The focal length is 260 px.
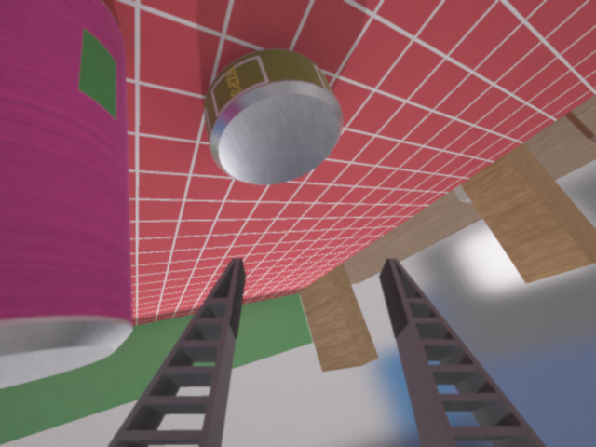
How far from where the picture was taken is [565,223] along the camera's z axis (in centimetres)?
114.3

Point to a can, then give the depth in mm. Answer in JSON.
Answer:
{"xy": [271, 117], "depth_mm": 142}

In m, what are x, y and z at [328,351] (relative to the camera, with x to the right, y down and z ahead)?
(0.282, 1.193, 2.450)

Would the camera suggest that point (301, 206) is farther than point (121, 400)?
No

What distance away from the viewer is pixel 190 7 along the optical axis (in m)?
0.12

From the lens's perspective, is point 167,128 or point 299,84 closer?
point 299,84

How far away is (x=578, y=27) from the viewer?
0.641ft

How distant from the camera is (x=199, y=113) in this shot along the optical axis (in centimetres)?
16.7

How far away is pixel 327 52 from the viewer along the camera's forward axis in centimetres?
15.6

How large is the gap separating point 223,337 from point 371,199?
30.9cm

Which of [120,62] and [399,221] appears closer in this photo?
[120,62]

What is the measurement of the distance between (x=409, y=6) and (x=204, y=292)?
523 mm

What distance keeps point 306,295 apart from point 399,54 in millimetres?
2700

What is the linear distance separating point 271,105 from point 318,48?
2.00 inches

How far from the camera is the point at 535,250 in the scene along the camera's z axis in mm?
1182

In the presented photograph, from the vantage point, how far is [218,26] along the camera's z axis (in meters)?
0.13

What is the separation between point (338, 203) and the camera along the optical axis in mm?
342

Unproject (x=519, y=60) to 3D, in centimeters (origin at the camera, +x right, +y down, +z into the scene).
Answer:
(17.5, -12.9, 20.8)
